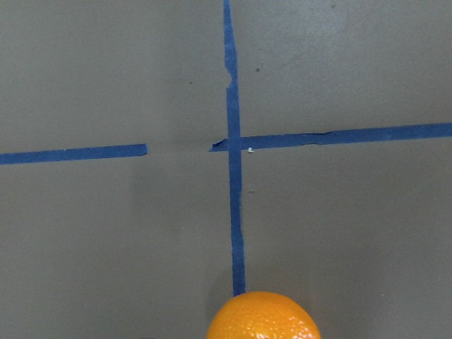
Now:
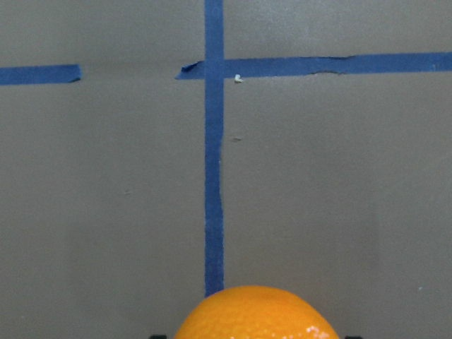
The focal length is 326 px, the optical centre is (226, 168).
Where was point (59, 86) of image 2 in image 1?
[134, 158]
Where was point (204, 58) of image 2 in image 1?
[227, 137]
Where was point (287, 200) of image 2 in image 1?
[287, 233]
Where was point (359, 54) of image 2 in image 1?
[334, 130]
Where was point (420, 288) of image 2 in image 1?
[382, 294]
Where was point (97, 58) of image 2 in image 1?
[157, 139]
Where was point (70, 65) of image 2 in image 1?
[141, 144]
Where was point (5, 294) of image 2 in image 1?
[104, 296]
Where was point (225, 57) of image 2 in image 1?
[241, 135]
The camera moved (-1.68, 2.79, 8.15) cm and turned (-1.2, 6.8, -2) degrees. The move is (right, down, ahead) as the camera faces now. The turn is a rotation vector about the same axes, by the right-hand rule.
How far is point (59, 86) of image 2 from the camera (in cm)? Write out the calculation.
Same point in image 1: (134, 158)
Lens distortion: small
Without the rotation = (134, 158) rotated by (1.2, -6.8, 2) degrees = (91, 147)
Disparity in y = 147 − 86 = 61 px
Pixels from centre = 147 − 168 = -21 px
Depth = (focal length × move down − pixels from centre × move ahead) ÷ disparity = (326 × 2.79 − (-21) × 8.15) ÷ 61 = (909.54 − (-171.15)) ÷ 61 = 1080.69 ÷ 61 = 17.7 cm
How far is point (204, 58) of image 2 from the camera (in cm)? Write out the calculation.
Same point in image 1: (227, 137)
Lens distortion: small
Without the rotation = (227, 137) rotated by (1.2, -6.8, 2) degrees = (189, 129)
Disparity in y = 129 − 58 = 71 px
Pixels from centre = 129 − 168 = -39 px
Depth = (focal length × move down − pixels from centre × move ahead) ÷ disparity = (326 × 2.79 − (-39) × 8.15) ÷ 71 = (909.54 − (-317.85)) ÷ 71 = 1227.39 ÷ 71 = 17.3 cm
